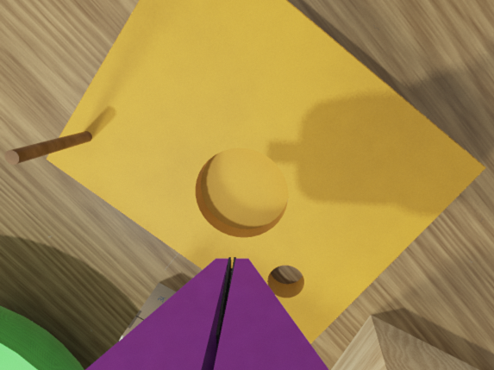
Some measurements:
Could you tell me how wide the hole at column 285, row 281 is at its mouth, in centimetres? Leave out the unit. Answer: 1.9
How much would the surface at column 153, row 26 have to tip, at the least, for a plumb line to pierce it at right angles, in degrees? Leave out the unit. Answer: 0
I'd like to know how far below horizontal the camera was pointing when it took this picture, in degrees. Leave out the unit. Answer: 72
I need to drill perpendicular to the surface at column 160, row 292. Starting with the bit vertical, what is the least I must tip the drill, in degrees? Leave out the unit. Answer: 90
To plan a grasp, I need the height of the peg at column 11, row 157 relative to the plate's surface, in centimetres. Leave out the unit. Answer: 4.8
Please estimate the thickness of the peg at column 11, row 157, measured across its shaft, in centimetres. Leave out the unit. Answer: 0.5
